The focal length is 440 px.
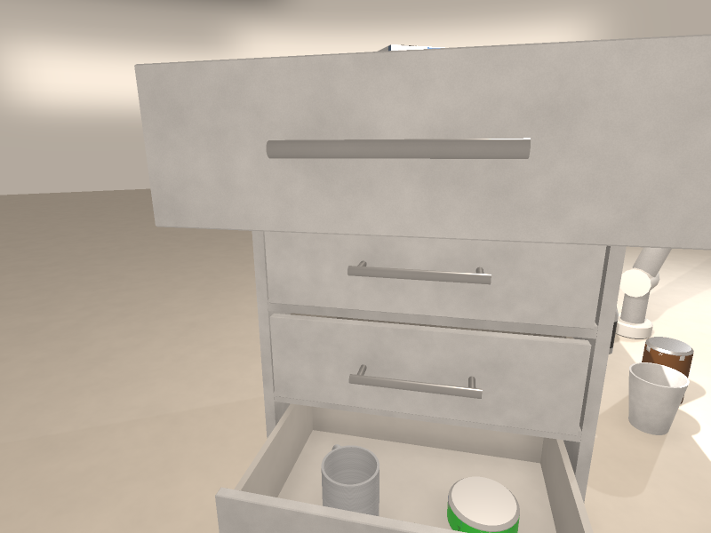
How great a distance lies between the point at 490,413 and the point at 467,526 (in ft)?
0.43

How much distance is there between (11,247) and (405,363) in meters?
2.31

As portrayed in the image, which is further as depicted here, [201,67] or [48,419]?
[48,419]

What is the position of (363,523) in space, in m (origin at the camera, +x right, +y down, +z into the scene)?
(0.008, 0.242, 0.419)

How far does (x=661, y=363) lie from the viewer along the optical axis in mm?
805

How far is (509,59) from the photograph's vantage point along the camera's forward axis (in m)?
0.26

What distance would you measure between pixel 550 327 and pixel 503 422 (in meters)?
0.13

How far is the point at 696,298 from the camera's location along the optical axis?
1374 mm

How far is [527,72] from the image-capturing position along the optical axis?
25.6 centimetres

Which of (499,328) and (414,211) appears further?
(499,328)

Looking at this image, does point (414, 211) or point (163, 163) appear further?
point (163, 163)

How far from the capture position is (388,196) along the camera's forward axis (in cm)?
29.4

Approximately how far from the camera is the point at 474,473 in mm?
635

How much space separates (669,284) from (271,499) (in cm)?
156.5

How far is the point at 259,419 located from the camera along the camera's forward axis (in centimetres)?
79.1

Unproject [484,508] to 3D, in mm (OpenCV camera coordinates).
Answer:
(155, 290, 532)

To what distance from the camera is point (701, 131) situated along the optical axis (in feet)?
0.80
